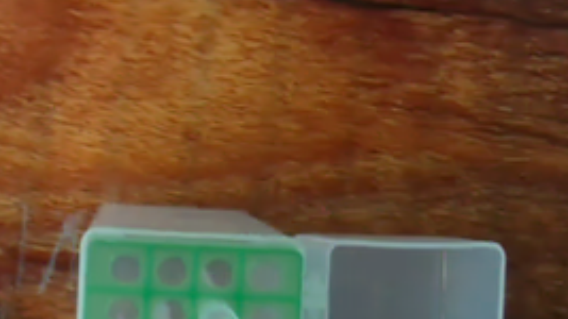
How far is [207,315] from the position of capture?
1.192 ft

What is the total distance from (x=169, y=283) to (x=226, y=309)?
0.024m

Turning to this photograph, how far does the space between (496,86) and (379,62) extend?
0.062 m

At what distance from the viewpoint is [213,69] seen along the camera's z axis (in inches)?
19.63

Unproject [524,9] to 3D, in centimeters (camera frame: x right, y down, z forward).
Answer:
(12.4, -7.9, 52.5)

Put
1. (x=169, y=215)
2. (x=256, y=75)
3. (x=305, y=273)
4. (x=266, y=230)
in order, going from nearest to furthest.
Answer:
1. (x=305, y=273)
2. (x=266, y=230)
3. (x=169, y=215)
4. (x=256, y=75)

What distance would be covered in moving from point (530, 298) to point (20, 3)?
1.011ft

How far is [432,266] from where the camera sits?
1.521ft

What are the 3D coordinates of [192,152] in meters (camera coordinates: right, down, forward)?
(-0.047, -0.004, 0.499)

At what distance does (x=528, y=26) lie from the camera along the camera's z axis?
526 mm

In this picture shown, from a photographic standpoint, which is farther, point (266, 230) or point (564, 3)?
point (564, 3)

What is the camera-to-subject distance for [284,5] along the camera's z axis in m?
0.503

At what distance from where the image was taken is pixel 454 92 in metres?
0.521

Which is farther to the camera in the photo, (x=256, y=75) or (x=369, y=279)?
(x=256, y=75)

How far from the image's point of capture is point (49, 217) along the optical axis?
48.9 cm

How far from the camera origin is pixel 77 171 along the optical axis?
49.0 cm

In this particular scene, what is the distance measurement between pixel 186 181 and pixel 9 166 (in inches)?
3.63

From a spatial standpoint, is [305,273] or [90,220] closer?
[305,273]

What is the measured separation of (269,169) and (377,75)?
7.5 centimetres

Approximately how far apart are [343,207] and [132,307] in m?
0.177

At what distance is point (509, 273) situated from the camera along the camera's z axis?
532 millimetres

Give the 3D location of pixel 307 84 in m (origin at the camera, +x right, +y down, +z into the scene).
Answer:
(0.012, -0.039, 0.507)

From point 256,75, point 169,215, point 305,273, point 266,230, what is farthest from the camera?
point 256,75
